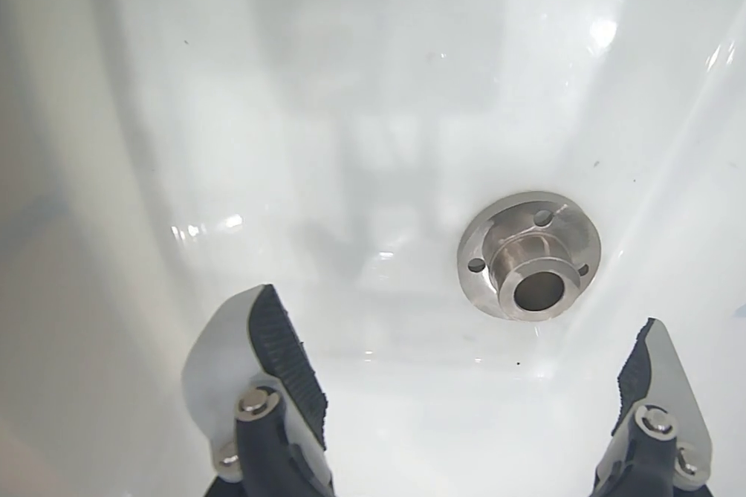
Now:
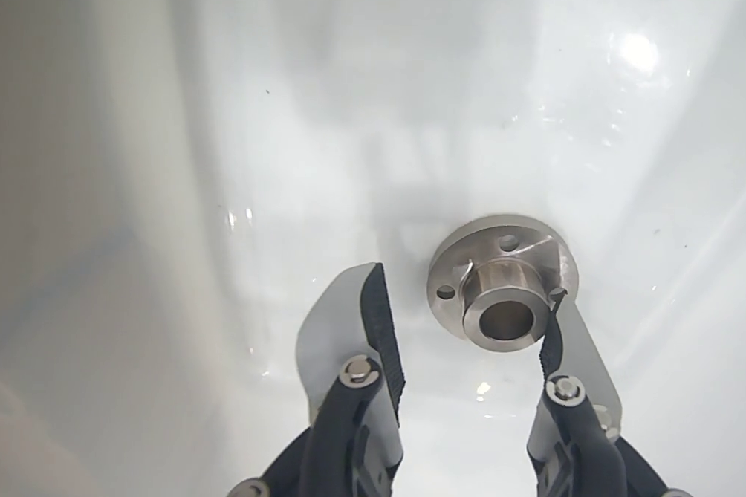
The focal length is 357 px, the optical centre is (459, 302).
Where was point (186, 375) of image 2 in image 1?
[137, 356]
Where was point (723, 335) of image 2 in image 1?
[679, 275]
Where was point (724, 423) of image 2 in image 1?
[694, 371]
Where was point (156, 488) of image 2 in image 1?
[107, 466]
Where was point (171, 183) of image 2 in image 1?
[93, 146]
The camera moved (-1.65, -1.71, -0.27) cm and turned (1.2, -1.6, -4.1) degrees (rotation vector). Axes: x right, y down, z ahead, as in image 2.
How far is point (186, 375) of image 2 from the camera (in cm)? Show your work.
Match in image 1: (137, 356)
Lens distortion: too large to triangulate
Depth ≈ 16.4 cm
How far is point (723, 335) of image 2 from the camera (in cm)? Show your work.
Match in image 1: (679, 275)
Lens distortion: too large to triangulate
Depth ≈ 16.0 cm
